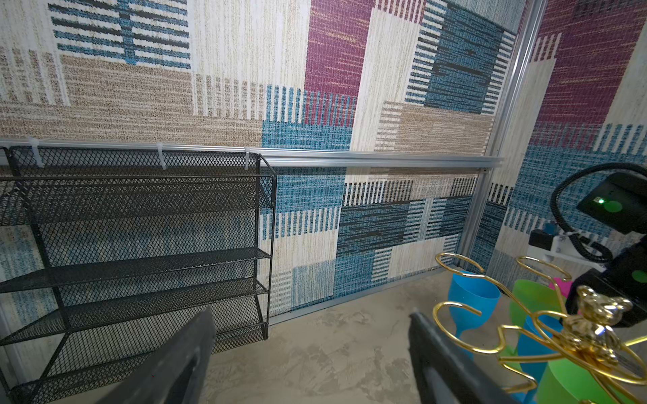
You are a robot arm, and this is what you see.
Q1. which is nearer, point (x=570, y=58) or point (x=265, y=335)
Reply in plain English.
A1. Looking at point (x=570, y=58) and point (x=265, y=335), what sits nearer the lens is point (x=265, y=335).

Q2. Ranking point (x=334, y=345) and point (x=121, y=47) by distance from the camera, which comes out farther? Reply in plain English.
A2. In this photo, of point (x=334, y=345) and point (x=121, y=47), the more distant one is point (x=334, y=345).

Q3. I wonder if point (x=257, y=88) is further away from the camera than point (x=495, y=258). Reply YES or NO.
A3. NO

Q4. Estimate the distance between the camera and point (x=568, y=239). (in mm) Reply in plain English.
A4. The scene depth at point (x=568, y=239) is 369 mm.

